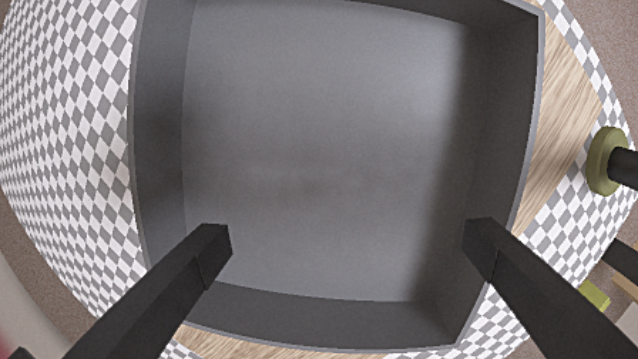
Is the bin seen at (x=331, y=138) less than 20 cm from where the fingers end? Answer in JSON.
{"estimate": true}
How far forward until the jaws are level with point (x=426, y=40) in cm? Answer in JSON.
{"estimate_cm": 11.3}
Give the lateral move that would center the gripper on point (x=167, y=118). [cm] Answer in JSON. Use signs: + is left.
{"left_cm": 14.3}
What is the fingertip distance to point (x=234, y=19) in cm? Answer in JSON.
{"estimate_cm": 19.3}
